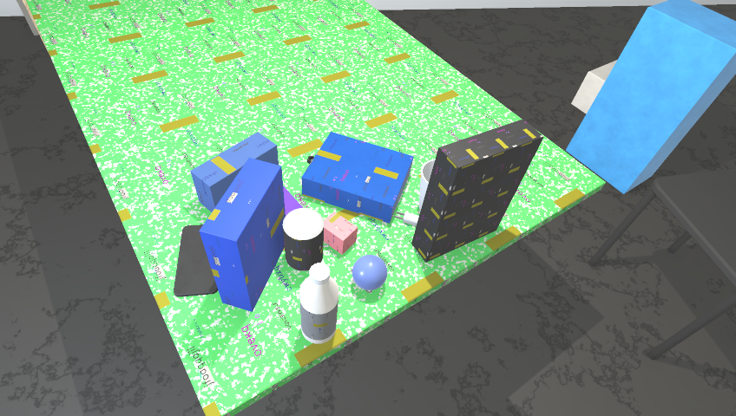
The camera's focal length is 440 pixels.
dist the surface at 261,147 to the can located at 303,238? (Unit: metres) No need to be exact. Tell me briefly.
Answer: Roughly 0.26 m in a straight line.
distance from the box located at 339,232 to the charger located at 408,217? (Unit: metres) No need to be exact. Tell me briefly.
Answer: Just about 0.17 m.
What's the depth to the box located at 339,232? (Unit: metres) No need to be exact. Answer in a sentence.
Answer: The depth is 0.87 m.
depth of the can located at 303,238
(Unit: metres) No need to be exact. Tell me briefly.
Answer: Approximately 0.78 m.
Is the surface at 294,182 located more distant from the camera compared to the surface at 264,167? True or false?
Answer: true
